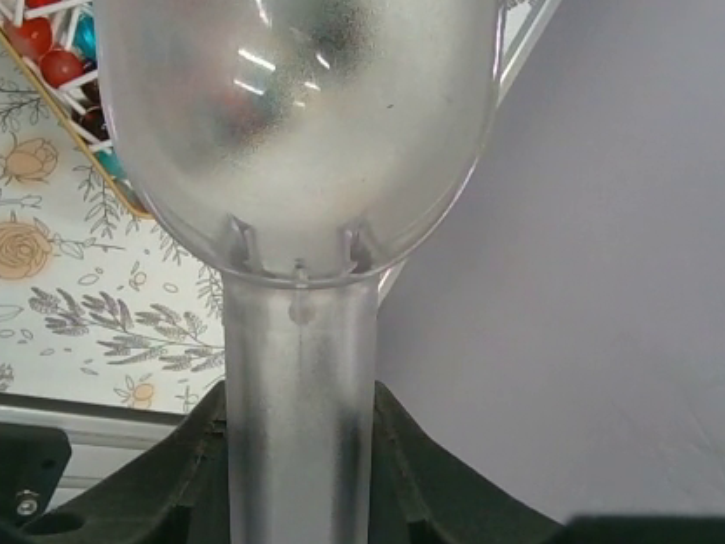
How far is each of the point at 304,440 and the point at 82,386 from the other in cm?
24.8

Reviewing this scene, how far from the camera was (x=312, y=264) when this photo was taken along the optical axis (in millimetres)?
101

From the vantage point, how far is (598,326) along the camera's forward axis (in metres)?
0.338

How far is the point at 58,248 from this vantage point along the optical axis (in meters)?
0.282

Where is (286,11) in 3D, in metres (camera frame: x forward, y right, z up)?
(0.091, -0.010, 0.034)

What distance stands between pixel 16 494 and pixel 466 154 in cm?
31.5

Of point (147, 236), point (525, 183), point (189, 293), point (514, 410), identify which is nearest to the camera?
point (147, 236)

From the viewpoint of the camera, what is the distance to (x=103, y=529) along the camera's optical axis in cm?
6.7

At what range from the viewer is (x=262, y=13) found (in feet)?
0.298

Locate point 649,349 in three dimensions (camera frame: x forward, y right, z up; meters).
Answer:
(0.319, 0.130, -0.036)

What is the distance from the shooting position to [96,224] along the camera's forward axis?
0.286 m

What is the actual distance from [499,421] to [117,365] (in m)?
0.199

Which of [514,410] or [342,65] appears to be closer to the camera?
[342,65]

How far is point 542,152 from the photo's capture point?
382 millimetres

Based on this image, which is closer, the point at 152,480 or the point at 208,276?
the point at 152,480

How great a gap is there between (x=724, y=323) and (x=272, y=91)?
0.269 m

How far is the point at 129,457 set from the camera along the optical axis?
0.359 metres

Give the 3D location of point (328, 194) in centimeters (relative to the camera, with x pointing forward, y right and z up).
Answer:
(9.9, -0.5, 1.1)

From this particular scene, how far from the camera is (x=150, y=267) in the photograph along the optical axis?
31.0 cm

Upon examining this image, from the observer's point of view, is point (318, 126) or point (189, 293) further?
point (189, 293)

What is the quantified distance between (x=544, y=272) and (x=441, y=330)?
2.81 inches

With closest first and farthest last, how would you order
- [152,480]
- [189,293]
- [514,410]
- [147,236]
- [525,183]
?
[152,480]
[147,236]
[189,293]
[514,410]
[525,183]

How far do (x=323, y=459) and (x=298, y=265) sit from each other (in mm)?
32
